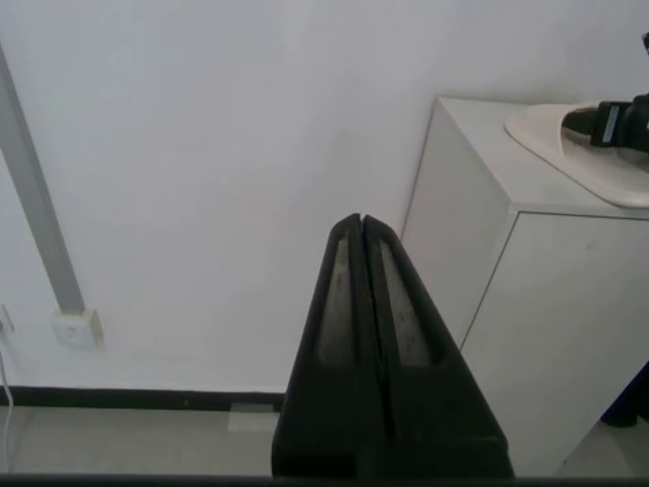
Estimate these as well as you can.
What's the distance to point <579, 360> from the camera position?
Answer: 0.445 metres
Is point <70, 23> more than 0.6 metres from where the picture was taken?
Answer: no
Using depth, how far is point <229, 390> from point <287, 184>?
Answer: 0.420 metres
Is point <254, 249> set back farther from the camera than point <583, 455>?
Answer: no
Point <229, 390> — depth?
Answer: 0.780 metres
